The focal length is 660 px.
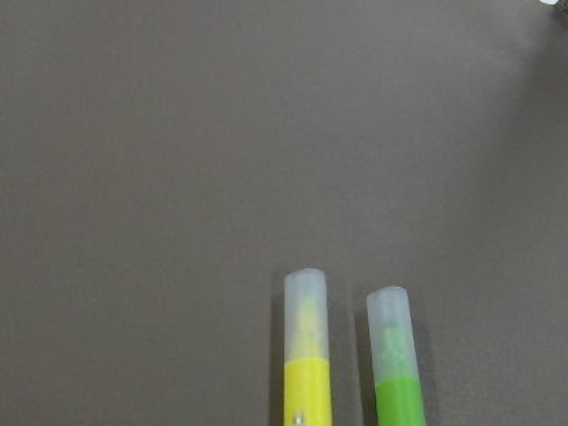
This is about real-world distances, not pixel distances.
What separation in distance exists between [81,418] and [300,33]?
22.3cm

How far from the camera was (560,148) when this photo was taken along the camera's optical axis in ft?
1.08

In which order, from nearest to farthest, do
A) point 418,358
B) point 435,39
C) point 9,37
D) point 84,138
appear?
point 418,358, point 84,138, point 9,37, point 435,39

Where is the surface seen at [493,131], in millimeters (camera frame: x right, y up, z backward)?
(101, 39, -327)

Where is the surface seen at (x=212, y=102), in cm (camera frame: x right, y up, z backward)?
(-3.2, 4.9, -29.7)

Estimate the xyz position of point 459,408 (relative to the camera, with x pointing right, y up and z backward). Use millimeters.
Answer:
(61, -68, -229)

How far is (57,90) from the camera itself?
282 mm

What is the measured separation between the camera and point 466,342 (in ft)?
0.81

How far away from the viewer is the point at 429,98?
33.2 centimetres

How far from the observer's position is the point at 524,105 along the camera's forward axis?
0.34 metres

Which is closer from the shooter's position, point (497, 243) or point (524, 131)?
point (497, 243)

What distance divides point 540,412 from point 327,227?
104mm

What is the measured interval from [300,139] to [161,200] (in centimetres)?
7.2

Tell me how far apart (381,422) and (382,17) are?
23.2 centimetres

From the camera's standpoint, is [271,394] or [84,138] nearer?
[271,394]

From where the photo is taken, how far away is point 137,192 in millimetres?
257

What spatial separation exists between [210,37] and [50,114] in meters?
0.09

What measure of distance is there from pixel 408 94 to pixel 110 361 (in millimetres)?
199

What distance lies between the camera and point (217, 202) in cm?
26.3

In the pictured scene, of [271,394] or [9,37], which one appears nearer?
[271,394]

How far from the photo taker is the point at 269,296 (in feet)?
0.79

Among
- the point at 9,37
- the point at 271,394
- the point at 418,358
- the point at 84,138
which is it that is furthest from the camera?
the point at 9,37

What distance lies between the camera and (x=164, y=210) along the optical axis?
10.01 inches
